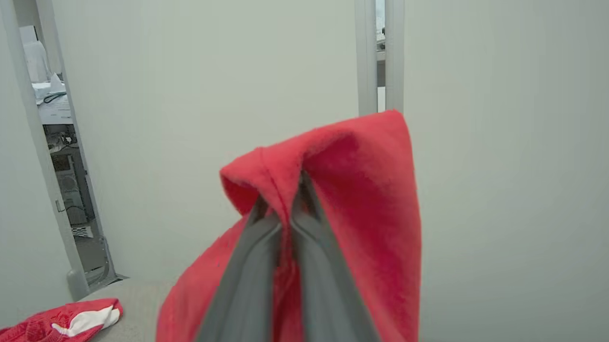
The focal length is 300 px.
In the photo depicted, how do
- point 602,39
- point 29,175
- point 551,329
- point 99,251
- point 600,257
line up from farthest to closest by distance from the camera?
1. point 99,251
2. point 29,175
3. point 551,329
4. point 600,257
5. point 602,39

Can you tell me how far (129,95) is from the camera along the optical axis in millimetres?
824

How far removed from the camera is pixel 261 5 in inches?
24.11

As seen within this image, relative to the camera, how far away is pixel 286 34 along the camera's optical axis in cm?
61.1

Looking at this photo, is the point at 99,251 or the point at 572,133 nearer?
the point at 572,133

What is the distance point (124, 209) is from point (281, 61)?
0.748m

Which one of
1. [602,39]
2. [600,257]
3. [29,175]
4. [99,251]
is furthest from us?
[99,251]

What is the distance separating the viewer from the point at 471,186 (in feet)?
1.853

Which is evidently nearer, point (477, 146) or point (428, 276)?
point (477, 146)

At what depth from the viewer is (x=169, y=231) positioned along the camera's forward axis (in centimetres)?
90.3

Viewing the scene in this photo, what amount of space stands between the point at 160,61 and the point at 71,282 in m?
0.704

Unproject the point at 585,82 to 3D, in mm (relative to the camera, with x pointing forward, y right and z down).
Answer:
(467, 427, -135)

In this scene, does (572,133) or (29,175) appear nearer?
(572,133)

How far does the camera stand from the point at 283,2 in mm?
594

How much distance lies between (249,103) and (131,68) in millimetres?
407

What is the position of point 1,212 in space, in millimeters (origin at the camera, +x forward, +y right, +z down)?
(657, -751, 106)

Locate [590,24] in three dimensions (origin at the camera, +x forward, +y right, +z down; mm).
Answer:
(444, 421, -215)

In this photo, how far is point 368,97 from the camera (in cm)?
59.1

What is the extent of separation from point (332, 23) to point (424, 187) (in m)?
0.365

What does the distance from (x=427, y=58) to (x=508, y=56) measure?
121 millimetres

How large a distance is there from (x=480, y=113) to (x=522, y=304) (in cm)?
36.4

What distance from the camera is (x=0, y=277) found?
664mm

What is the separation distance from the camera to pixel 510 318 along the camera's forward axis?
1.970 ft
